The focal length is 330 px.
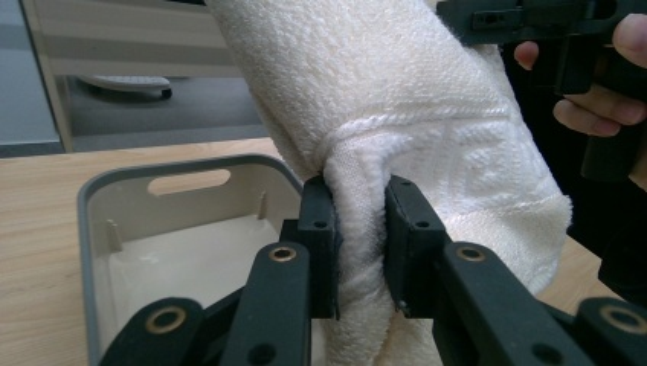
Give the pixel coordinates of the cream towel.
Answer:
(412, 115)

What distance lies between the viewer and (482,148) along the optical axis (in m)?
0.124

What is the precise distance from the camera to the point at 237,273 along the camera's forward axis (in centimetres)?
34.4

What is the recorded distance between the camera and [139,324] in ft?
0.182

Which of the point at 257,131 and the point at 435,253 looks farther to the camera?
the point at 257,131

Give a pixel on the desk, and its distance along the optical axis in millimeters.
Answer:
[37,183], 383 millimeters

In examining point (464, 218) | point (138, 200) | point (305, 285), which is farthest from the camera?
point (138, 200)

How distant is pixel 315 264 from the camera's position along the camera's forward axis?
7.8 cm

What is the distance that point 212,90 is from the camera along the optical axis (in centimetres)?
199.9

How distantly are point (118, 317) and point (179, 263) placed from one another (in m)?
0.072

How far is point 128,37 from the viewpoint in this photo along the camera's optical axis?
116.5 centimetres

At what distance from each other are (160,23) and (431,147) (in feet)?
4.476

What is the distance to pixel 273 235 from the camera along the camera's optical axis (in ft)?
1.298

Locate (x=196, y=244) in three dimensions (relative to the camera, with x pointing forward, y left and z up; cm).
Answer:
(36.1, 13.8, -6.8)

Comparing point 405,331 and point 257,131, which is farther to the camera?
point 257,131

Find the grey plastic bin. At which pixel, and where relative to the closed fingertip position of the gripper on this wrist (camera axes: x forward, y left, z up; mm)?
(86, 229), offset (133, 188, -29)

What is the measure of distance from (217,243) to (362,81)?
0.315 meters

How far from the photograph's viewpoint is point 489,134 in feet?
0.405

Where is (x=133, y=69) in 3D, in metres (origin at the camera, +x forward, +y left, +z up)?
(1.239, 0.712, 0.427)

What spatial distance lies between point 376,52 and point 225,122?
1724 mm
